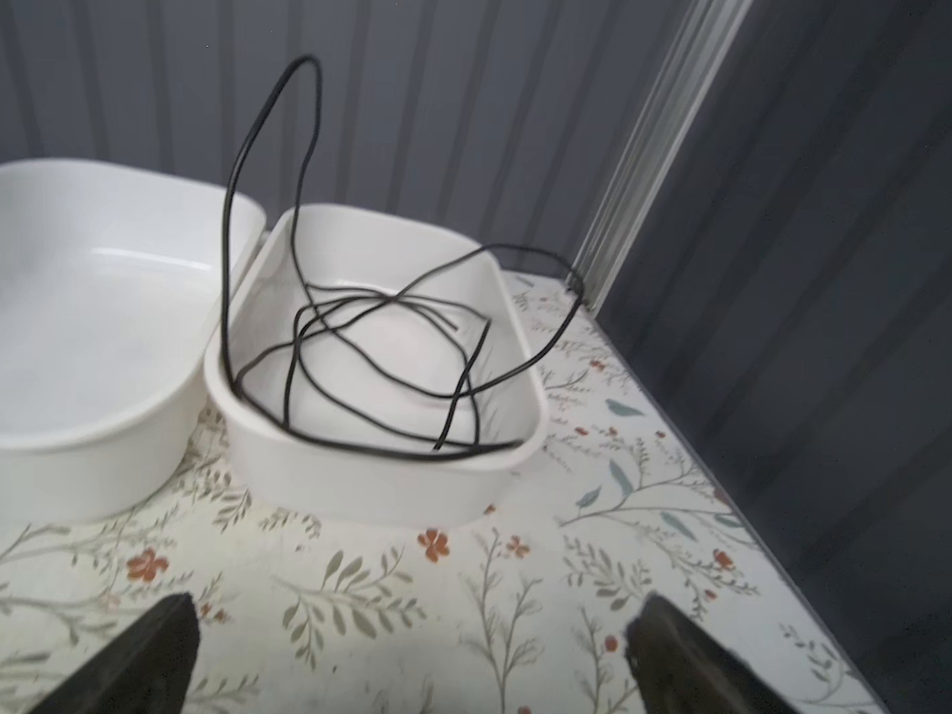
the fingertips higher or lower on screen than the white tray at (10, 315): Lower.
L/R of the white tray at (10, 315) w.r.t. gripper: Left.
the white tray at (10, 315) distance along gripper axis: 7.8 inches.
